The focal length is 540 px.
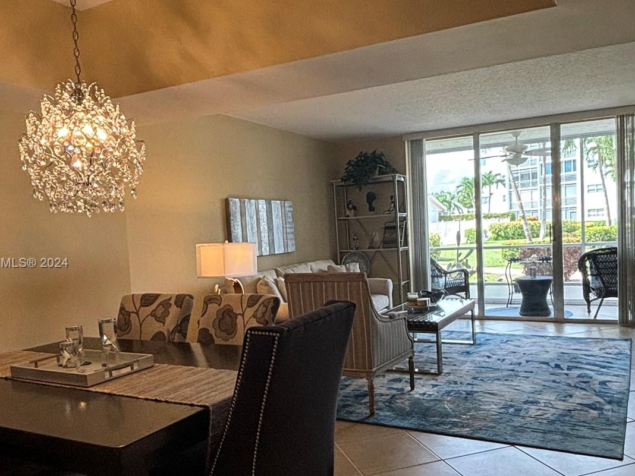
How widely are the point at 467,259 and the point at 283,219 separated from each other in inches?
104

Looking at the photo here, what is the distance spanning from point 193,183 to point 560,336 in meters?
4.17

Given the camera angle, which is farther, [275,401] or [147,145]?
[147,145]

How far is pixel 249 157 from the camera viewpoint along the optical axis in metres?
6.12

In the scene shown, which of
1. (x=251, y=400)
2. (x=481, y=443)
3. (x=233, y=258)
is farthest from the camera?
(x=233, y=258)

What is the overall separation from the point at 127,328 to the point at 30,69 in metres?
1.57

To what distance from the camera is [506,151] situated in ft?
22.7

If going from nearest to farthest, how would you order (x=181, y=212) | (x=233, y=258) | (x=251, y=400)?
(x=251, y=400) < (x=233, y=258) < (x=181, y=212)

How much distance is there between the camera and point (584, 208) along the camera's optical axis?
6451 millimetres

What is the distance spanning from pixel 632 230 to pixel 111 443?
6315 mm

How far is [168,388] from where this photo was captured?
1868 millimetres

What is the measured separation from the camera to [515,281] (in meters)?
6.91

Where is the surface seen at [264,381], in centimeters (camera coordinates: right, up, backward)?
(-15, -40, -149)

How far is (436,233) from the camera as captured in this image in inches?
295

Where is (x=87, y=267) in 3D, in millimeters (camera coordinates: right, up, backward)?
(-1699, -222, -4113)

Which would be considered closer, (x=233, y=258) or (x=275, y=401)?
(x=275, y=401)

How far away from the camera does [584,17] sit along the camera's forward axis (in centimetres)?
231

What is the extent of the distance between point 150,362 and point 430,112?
467cm

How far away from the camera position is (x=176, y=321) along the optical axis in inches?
117

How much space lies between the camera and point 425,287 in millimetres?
7519

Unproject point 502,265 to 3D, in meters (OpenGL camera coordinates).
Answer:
(2.48, -0.37, -7.02)

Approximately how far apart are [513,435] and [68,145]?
2859mm

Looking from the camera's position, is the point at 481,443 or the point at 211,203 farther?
the point at 211,203
